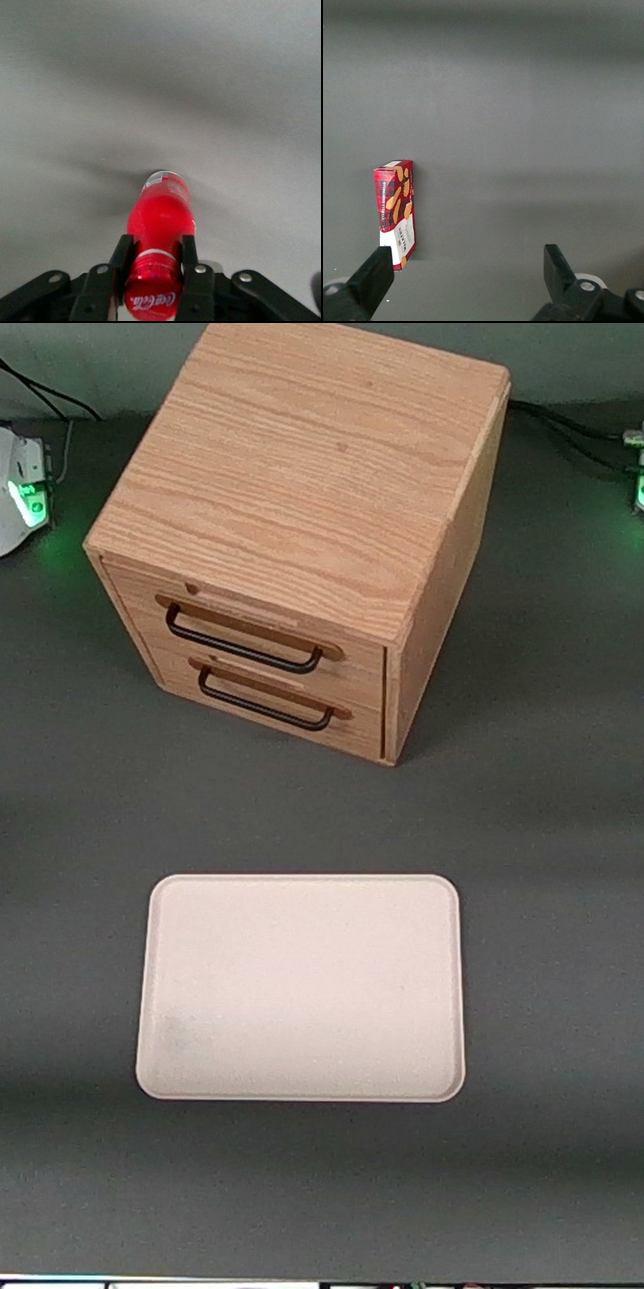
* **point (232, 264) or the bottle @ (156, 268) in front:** the bottle @ (156, 268)
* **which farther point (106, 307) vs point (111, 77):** point (111, 77)
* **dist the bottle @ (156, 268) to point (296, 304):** 58 millimeters
